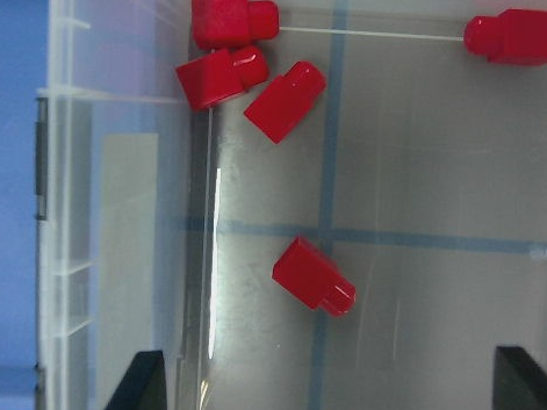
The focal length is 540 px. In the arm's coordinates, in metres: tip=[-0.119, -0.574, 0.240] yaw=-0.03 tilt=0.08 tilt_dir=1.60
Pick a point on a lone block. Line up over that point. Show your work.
Lone block: at (314, 275)
Going straight down, the gripper lands at: (305, 233)
Gap right in the picture ≈ 0.004 m
Gap up in the picture ≈ -0.025 m
Picture right, in the arm's axes = (cos(yaw), sin(yaw)) = (cos(-0.03), sin(-0.03)) = (1.000, -0.030)
Picture up, in the arm's axes = (-sin(yaw), cos(yaw)) = (0.030, 1.000)
Move = gap right * picture right + gap up * picture up = 0.004 * (1.000, -0.030) + (-0.025) * (0.030, 1.000) = (0.003, -0.025) m
Target = tip + move = (-0.119, -0.574) + (0.003, -0.025) = (-0.116, -0.599) m
Distance to move = sqrt(0.003^2 + (-0.025)^2) = 0.025 m
Lined up before the move (within 0.02 m)? 0.025 >= 0.02, so no
